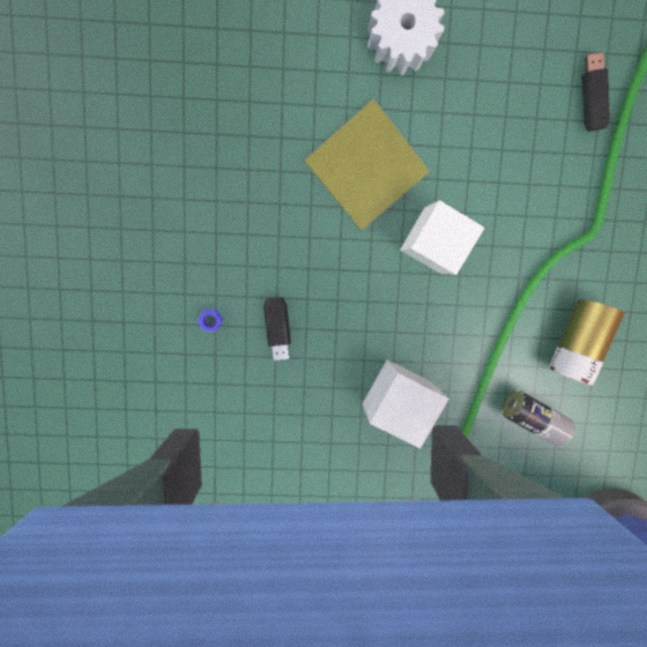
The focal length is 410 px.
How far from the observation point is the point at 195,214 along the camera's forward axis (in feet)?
1.046

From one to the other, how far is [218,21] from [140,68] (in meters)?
0.068

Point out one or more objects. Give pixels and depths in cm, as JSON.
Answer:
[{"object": "battery", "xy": [538, 418], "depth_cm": 32.5}, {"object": "cube", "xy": [441, 238], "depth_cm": 29.0}, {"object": "plug", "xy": [277, 327], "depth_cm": 32.5}, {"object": "nut", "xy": [206, 325], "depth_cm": 32.7}, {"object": "block", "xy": [403, 403], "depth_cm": 30.1}, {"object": "tile", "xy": [366, 164], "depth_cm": 31.4}]

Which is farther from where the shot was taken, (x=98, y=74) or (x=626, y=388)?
(x=626, y=388)

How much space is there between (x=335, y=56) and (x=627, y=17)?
0.223 meters

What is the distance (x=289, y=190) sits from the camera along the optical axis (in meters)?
0.318

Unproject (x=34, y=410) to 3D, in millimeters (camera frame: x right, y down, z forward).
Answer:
(-240, 72, 338)

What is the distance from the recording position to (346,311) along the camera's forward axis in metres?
0.334

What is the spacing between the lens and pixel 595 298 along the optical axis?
33.8 centimetres

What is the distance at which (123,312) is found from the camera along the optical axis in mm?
328

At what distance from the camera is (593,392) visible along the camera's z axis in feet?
1.150

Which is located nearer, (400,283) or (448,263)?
(448,263)

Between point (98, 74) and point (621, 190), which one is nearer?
point (98, 74)

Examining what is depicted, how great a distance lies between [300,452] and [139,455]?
0.137 meters

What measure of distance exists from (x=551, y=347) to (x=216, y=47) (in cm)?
35.4

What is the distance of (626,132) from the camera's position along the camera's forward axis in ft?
1.049

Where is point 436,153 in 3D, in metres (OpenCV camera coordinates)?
(0.088, -0.133, 0.317)

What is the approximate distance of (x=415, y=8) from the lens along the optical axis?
283 mm
